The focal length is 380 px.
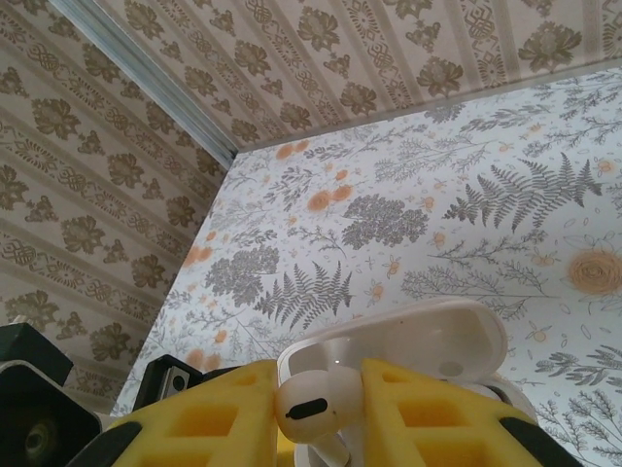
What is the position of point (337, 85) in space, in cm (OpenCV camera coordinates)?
(4.1, -25.2, 64.5)

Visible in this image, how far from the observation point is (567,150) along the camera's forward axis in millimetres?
419

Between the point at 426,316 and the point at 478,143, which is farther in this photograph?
the point at 478,143

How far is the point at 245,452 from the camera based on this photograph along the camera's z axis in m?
0.055

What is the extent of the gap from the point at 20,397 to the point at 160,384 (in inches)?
2.59

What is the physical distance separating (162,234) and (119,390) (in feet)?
0.976

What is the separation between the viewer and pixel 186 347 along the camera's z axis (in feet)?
1.912

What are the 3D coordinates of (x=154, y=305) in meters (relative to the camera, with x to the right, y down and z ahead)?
(-0.314, 0.141, 0.743)

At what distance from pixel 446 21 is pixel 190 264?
564 mm

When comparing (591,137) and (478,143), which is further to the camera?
(478,143)

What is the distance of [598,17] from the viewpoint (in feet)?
1.446

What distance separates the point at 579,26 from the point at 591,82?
0.070 meters

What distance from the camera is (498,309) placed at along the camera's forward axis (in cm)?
36.8

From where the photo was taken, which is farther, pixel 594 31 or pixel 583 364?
pixel 594 31

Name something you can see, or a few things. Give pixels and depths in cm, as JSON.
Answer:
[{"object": "white earbud", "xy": [308, 404], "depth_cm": 8.2}]

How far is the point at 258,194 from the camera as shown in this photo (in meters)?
0.705

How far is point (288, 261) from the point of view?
22.20 inches

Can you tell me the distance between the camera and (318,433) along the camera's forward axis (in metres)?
0.083
